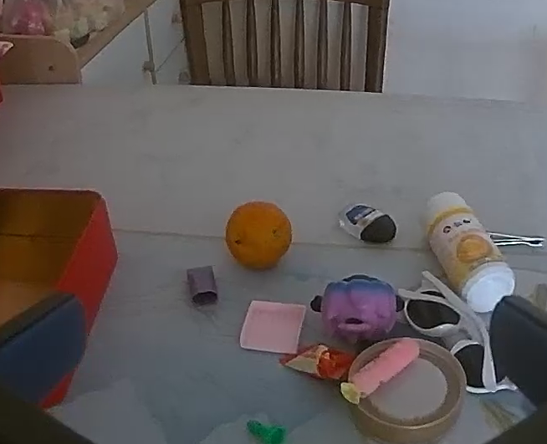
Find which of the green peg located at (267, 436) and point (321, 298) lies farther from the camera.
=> Point (321, 298) is more distant.
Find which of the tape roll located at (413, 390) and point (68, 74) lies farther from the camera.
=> Point (68, 74) is more distant.
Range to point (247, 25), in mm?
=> Depth: 1332 millimetres.
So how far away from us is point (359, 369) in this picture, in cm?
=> 39.3 centimetres from the camera.
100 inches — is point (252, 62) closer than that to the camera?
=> Yes.
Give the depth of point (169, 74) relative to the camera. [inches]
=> Estimated at 49.2 inches.
